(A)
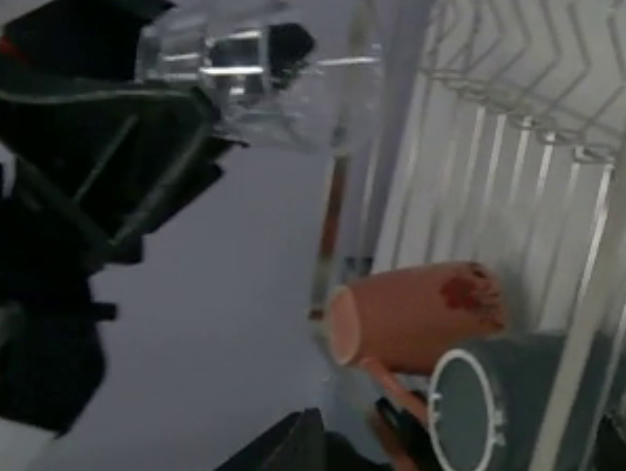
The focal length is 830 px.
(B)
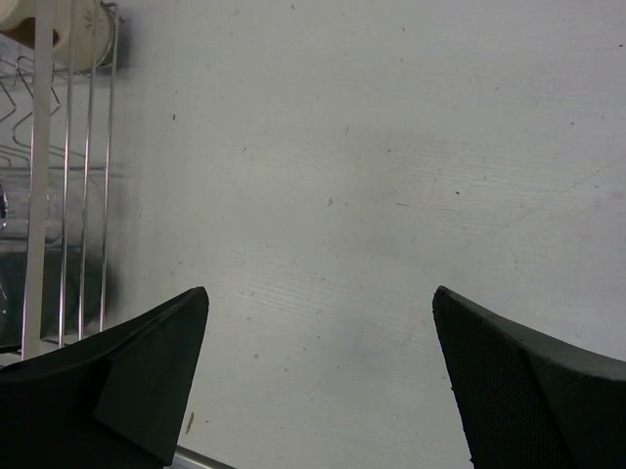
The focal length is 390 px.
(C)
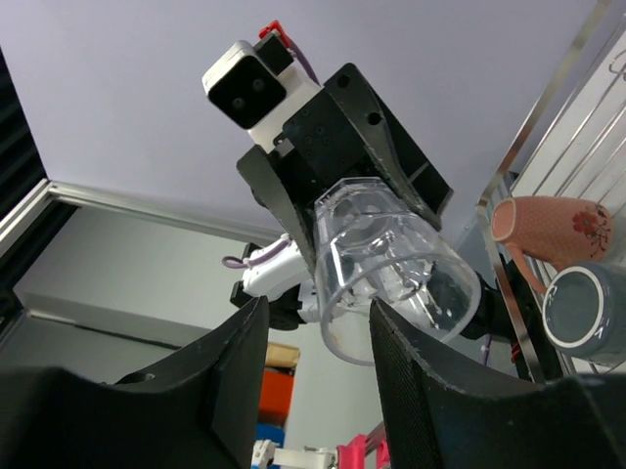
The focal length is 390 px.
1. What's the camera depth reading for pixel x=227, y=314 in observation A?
84.8 cm
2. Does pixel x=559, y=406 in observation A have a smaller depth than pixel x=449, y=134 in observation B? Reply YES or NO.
NO
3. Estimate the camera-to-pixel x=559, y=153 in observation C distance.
56.8 cm
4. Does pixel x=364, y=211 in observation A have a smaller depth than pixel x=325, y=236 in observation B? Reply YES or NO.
NO
